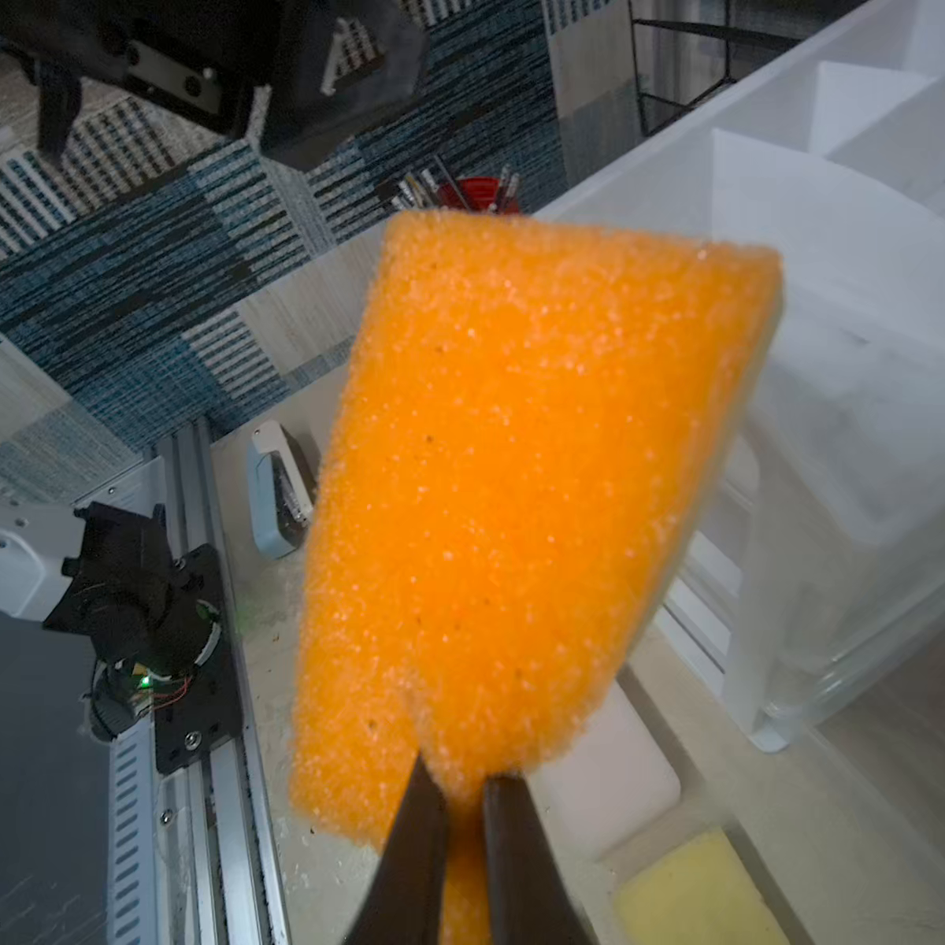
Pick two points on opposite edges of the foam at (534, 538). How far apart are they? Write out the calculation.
Real span ≈ 6.7 cm
Edge pixels: (322, 481), (672, 576)
Apparent span = √((672 − 322)² + (576 − 481)²) = 363 px
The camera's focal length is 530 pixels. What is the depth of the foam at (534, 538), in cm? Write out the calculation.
Depth = focal length × real span / apparent span = 530 × 6.7 / 363 = 9.8 cm
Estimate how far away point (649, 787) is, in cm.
31.2
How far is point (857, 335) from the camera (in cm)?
22.0
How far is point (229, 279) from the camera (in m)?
0.632
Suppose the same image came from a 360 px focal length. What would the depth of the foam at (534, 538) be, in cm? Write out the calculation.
Depth = focal length × real span / apparent span = 360 × 6.7 / 363 = 6.6 cm
